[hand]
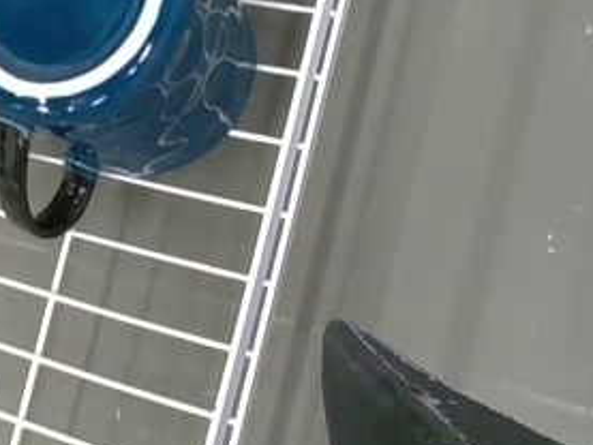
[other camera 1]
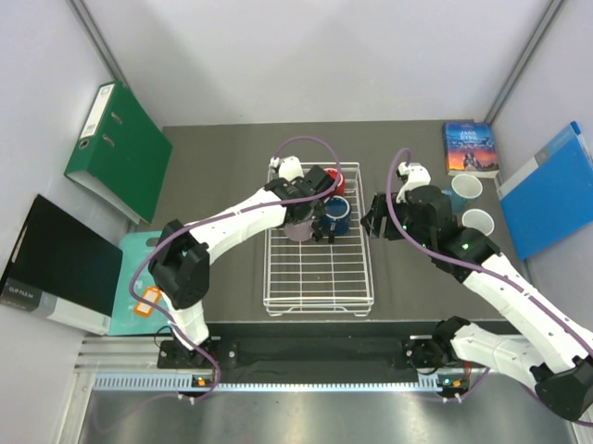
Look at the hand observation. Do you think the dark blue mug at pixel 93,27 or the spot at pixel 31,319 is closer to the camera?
the dark blue mug at pixel 93,27
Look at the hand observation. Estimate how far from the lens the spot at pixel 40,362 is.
approx. 36.5 centimetres
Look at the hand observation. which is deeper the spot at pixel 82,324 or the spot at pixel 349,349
the spot at pixel 82,324
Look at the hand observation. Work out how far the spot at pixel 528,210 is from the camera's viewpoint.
approx. 34.9 centimetres
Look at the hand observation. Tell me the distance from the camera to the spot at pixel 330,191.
approx. 36.0 centimetres
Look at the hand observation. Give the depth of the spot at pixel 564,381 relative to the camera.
approx. 34.0 centimetres
